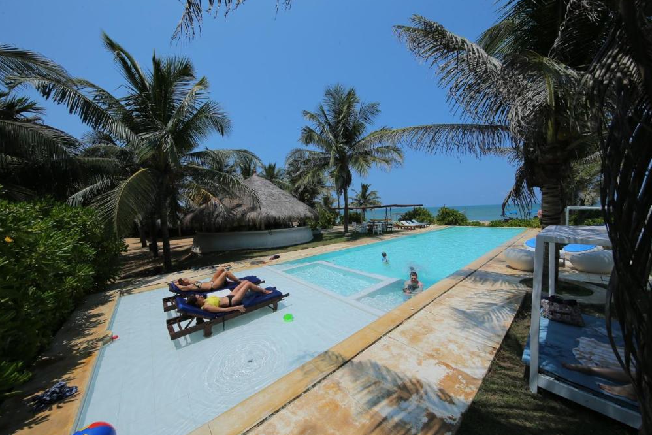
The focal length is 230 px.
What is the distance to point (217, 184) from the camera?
30.1ft

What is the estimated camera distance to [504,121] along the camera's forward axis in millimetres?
4178

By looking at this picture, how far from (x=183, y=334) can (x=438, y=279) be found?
699cm

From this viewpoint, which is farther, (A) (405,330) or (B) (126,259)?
(B) (126,259)

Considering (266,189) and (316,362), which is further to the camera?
(266,189)

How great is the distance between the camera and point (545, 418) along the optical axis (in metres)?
1.91

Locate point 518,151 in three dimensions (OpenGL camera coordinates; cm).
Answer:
(369, 127, -439)

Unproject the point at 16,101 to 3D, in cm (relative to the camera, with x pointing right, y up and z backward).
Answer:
(-996, 373, -753)

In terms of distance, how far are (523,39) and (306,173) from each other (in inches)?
448

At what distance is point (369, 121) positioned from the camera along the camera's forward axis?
1429 cm

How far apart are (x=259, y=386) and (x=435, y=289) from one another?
386cm

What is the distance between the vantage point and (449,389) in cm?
225

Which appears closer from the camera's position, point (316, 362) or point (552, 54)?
point (316, 362)

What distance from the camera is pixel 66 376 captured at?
2758 mm

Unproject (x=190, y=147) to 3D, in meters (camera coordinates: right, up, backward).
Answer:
(-5.08, 2.60, -8.68)

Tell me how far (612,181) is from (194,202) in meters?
13.4

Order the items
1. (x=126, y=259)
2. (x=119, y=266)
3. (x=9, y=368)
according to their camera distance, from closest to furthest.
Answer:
(x=9, y=368) < (x=119, y=266) < (x=126, y=259)

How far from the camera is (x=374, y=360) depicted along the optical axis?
8.95 ft

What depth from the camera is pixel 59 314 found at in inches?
141

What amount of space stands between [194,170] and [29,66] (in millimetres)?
4319

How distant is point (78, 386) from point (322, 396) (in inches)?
108

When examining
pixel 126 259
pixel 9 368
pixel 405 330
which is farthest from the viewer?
pixel 126 259

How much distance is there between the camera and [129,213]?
6.20m
